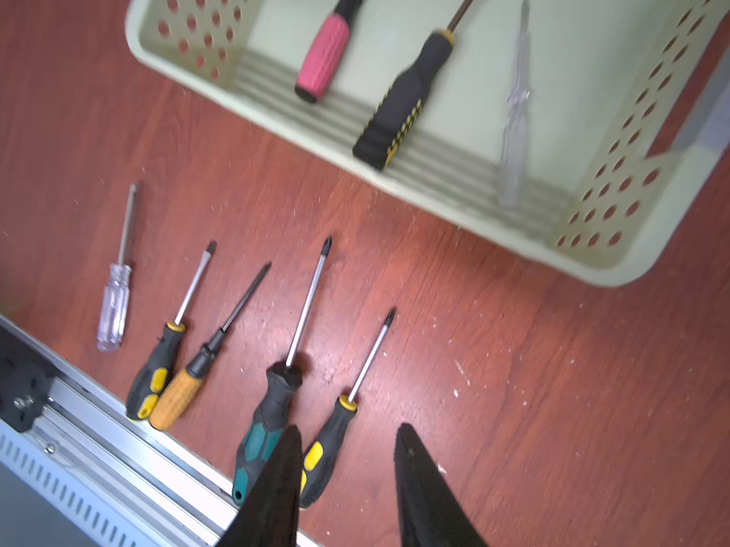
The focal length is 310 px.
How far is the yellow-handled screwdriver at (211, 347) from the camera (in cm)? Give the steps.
Actual span ≈ 15.9 cm
Edges: (155, 428), (270, 265)
Span in the image = √((270 − 155)² + (428 − 265)²) = 199 px
Depth = focal length × actual span ÷ span in the image = 310 × 15.9 ÷ 199 = 24.8 cm
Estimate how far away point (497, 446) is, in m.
0.22
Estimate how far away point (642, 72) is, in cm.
18.5
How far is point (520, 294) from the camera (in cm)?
21.4
